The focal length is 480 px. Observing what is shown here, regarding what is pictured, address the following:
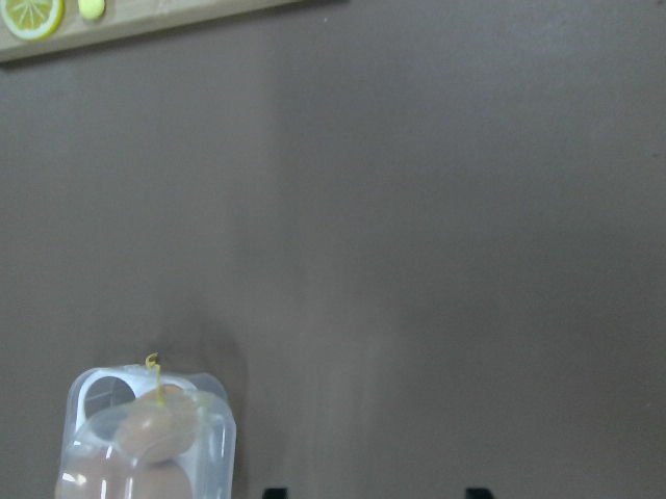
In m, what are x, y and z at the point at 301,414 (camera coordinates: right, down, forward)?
(-0.022, 0.111, 0.320)

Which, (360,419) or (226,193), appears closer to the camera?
(360,419)

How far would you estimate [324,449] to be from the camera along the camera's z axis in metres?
0.314

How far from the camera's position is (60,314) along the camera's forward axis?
37.9cm

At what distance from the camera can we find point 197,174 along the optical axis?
0.359 m

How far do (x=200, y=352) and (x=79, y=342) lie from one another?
0.345 ft

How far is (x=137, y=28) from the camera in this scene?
37.5cm

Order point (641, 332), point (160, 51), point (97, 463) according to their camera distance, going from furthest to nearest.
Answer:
point (160, 51) > point (97, 463) > point (641, 332)

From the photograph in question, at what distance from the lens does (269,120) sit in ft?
1.142

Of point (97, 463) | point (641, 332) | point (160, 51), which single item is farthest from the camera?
point (160, 51)

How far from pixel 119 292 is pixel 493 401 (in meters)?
0.277

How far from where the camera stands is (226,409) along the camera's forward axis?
324 mm

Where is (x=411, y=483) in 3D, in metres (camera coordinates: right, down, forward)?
(0.048, 0.146, 0.298)

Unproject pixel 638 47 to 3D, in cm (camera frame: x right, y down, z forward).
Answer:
(18.3, -12.1, 28.8)

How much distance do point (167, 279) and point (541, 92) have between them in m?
0.286

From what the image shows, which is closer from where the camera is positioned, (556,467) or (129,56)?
(556,467)

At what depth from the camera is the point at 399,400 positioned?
30.5cm

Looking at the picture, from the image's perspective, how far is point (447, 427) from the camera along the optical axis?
29.5 cm

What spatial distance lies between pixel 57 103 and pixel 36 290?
15.6 cm

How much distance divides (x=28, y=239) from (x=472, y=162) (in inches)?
13.94

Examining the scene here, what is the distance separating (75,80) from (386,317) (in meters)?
0.322

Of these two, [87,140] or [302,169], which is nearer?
[302,169]

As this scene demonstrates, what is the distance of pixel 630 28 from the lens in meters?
0.291
